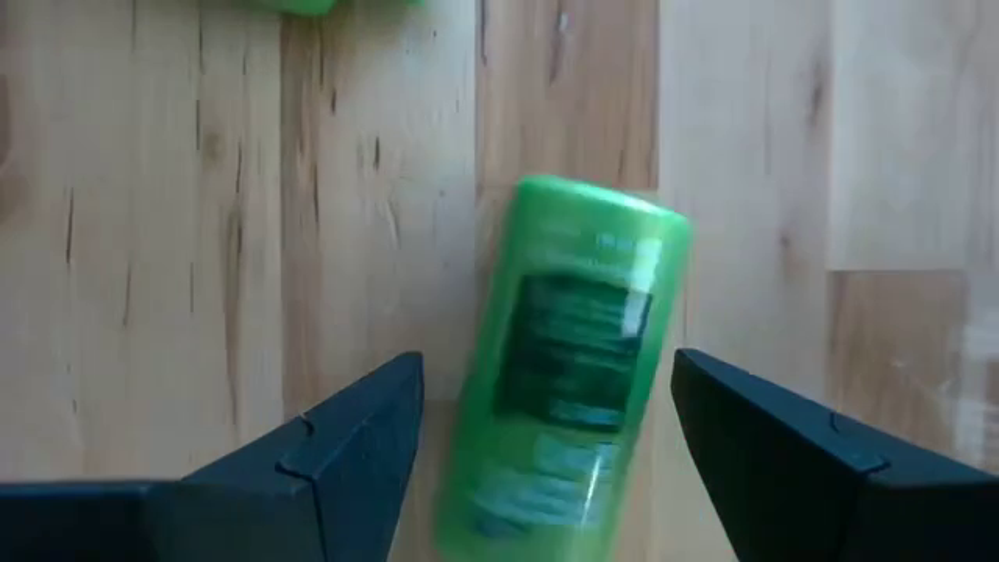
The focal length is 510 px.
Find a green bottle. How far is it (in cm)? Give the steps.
Location: (595, 248)
Edge pixels: (473, 361), (644, 405)
Span in the image = sqrt((644 - 473)**2 + (405 - 361)**2) = 177 px
True span ~ 3.4 cm
Depth = focal length * true span / span in the image = 510 * 3.4 / 177 = 9.8 cm
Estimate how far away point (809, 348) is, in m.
0.124
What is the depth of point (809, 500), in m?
0.066
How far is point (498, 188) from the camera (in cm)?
11.7
